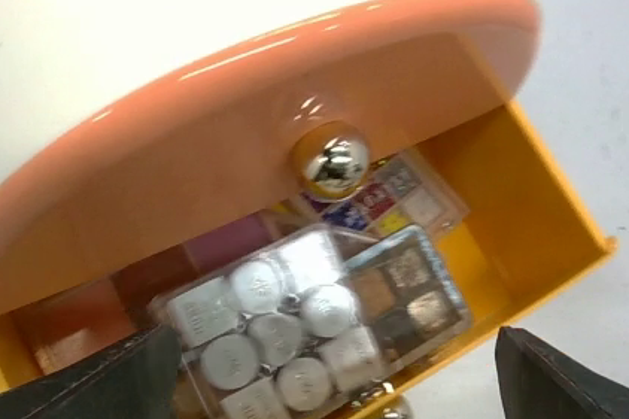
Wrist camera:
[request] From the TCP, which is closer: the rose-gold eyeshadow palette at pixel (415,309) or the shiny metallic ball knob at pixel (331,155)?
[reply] The shiny metallic ball knob
